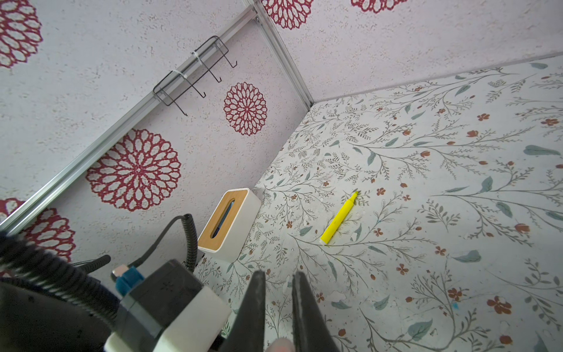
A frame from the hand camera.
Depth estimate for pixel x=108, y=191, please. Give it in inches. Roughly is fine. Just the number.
20

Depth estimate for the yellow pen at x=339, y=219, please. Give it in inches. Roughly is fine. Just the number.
15

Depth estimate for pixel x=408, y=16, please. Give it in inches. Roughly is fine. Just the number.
18

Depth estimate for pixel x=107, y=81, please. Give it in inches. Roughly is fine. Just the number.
19

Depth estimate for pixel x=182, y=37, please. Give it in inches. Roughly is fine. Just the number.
22

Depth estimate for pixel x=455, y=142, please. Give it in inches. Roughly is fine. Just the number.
14

